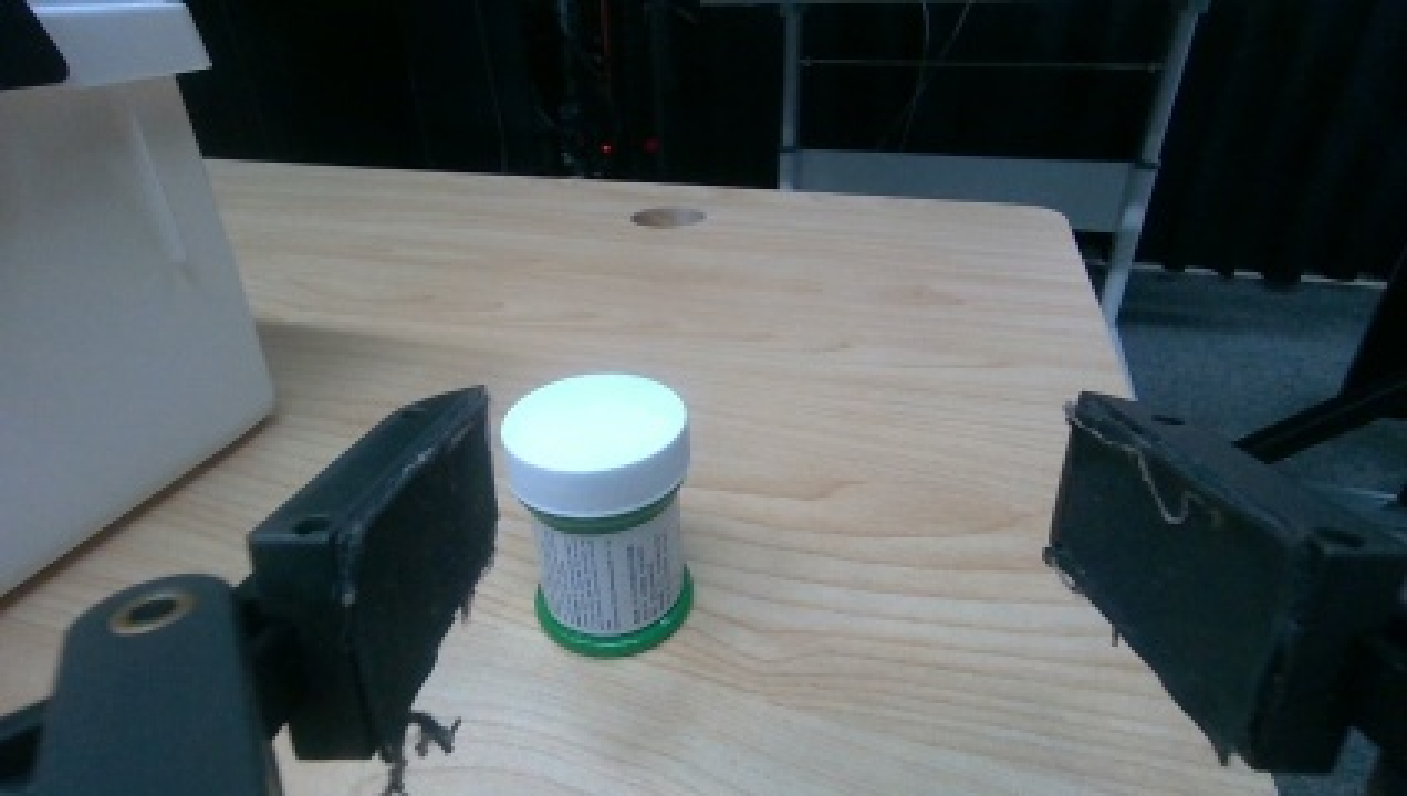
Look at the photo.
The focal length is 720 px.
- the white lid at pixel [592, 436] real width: 3.8 centimetres
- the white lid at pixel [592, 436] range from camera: 15.3 centimetres
